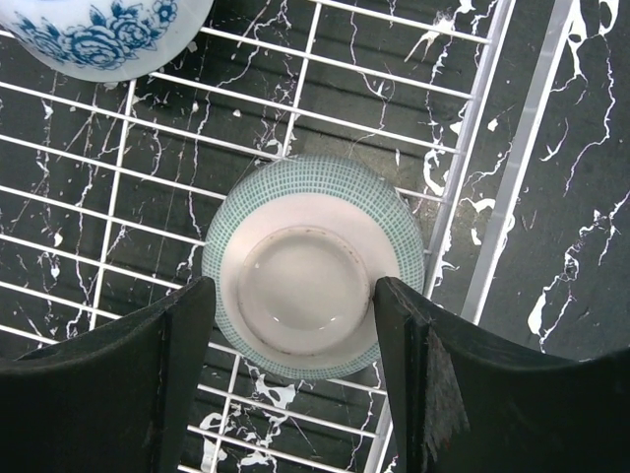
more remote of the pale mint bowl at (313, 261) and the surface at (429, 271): the surface at (429, 271)
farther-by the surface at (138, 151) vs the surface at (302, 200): 3.6 inches
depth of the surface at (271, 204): 6.1 inches
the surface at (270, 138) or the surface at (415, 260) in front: the surface at (415, 260)
